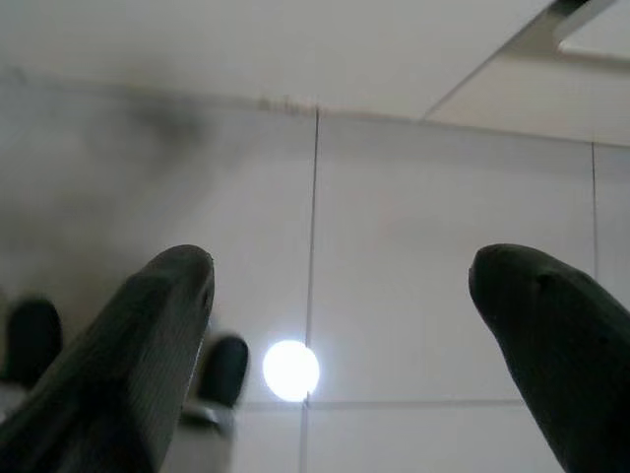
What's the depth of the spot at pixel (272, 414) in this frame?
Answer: 66.0 centimeters.
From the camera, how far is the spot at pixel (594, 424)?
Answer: 6.5 centimeters.
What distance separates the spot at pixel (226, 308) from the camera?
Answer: 66.4 centimeters.
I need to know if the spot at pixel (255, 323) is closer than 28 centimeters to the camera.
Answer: No.
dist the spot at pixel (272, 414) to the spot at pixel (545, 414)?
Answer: 65.3 centimeters.
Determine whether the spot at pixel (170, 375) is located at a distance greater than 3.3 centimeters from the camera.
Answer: Yes.
